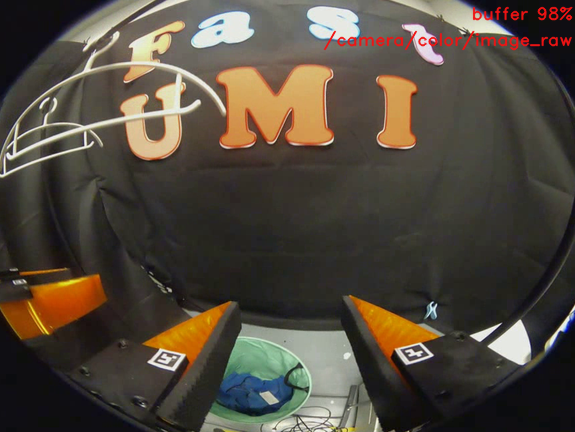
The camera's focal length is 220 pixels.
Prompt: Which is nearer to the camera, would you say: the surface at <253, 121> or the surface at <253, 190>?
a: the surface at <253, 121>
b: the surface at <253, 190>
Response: a

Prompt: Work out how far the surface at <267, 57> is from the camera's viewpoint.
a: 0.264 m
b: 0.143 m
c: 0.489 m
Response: c

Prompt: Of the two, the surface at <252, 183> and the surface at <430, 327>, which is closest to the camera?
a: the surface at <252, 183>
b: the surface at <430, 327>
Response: a

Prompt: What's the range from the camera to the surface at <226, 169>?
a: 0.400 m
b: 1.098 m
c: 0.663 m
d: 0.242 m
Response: c

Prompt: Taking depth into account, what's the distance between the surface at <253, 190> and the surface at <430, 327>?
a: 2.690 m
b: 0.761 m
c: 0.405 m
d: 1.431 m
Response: d

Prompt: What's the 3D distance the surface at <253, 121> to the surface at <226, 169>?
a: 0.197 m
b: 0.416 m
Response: a

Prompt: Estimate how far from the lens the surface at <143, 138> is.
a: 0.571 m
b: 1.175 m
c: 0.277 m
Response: a

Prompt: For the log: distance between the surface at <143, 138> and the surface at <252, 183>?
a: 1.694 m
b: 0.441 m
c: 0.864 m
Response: b

